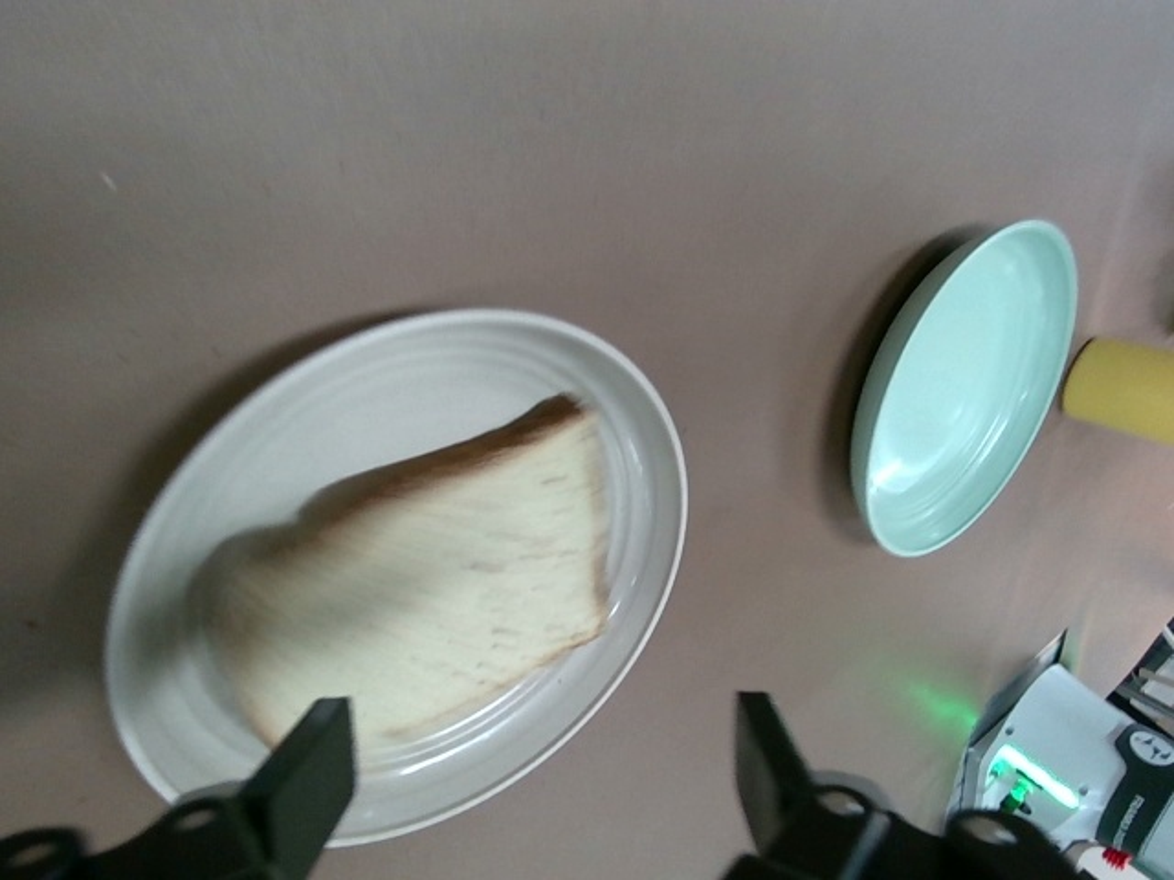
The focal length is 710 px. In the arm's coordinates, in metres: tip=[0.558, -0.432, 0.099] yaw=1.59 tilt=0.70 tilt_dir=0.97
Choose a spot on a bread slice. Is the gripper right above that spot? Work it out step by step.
Bread slice: pixel (437, 576)
Spot straight below the gripper: (411, 549)
Gap right in the picture ≈ 0.007 m
Gap up in the picture ≈ -0.013 m
Picture right, in the arm's axes = (cos(yaw), sin(yaw)) = (cos(1.59), sin(1.59)) = (-0.019, 1.000)
Picture up, in the arm's axes = (-sin(yaw), cos(yaw)) = (-1.000, -0.019)
Move = gap right × picture right + gap up × picture up = 0.007 × (-0.019, 1.000) + (-0.013) × (-1.000, -0.019) = (0.013, 0.007) m
Goal = tip + move = (0.558, -0.432) + (0.013, 0.007) = (0.571, -0.425) m
Distance to move = √(0.013² + 0.007²) = 0.015 m
Lined up (within 0.02 m)? 0.015 < 0.02, so yes
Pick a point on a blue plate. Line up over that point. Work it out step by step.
Blue plate: pixel (967, 367)
Spot straight below the gripper: (411, 549)
Gap right in the picture ≈ 0.357 m
Gap up in the picture ≈ -0.026 m (as if seen from straight overhead; perspective puts the point's pixel above the landing spot)
Picture right, in the arm's axes = (cos(yaw), sin(yaw)) = (cos(1.59), sin(1.59)) = (-0.019, 1.000)
Picture up, in the arm's axes = (-sin(yaw), cos(yaw)) = (-1.000, -0.019)
Move = gap right × picture right + gap up × picture up = 0.357 × (-0.019, 1.000) + (-0.026) × (-1.000, -0.019) = (0.019, 0.357) m
Goal = tip + move = (0.558, -0.432) + (0.019, 0.357) = (0.577, -0.075) m
Distance to move = √(0.019² + 0.357²) = 0.358 m
Already lined up (within 0.02 m)? 0.358 ≥ 0.02, so no
